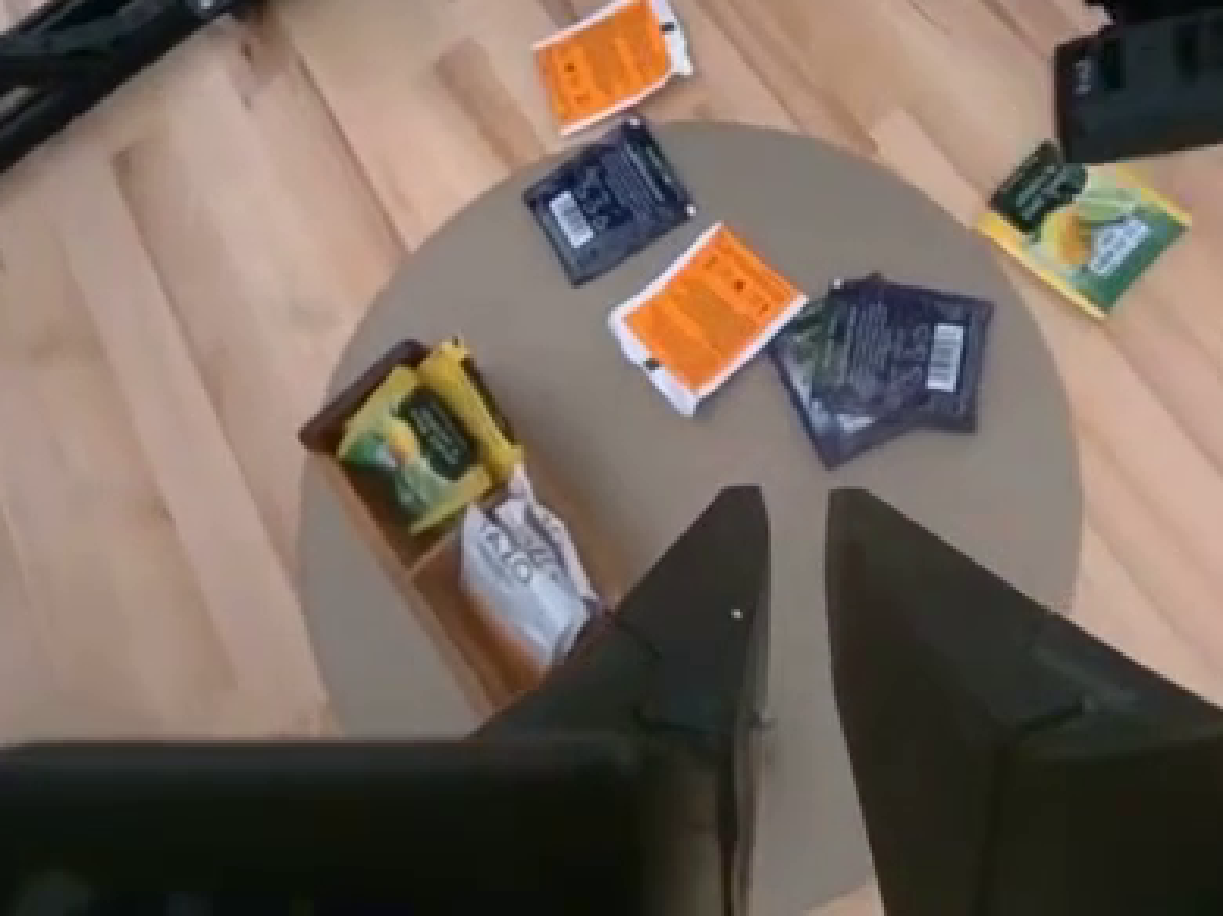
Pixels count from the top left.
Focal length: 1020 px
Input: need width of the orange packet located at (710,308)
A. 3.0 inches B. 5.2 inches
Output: A. 3.0 inches
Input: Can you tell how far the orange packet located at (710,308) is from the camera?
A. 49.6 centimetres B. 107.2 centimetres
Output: A. 49.6 centimetres
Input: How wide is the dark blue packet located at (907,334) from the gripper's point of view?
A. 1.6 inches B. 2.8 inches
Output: B. 2.8 inches
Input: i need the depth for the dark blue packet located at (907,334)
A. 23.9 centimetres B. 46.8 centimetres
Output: B. 46.8 centimetres
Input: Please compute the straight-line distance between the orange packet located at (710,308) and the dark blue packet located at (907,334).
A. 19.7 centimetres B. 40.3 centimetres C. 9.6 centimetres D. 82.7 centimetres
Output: C. 9.6 centimetres
